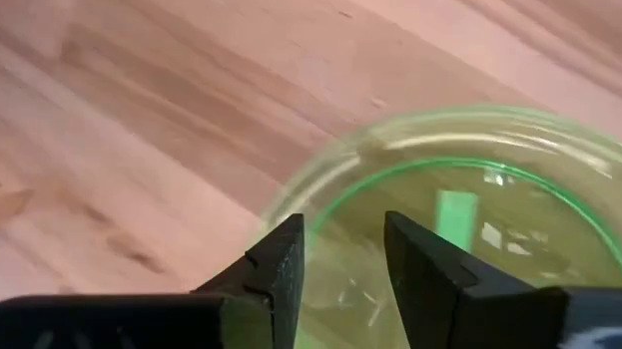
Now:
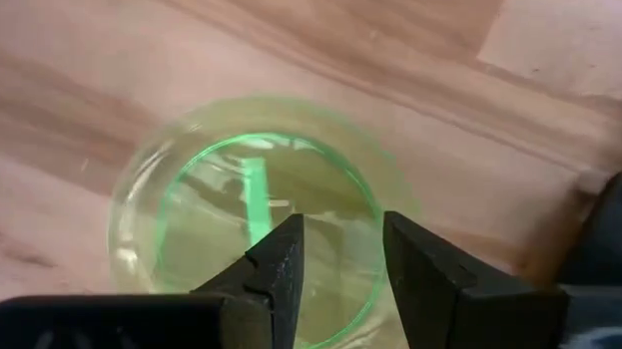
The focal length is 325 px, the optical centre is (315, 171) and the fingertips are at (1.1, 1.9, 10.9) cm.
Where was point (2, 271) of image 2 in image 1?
[106, 264]
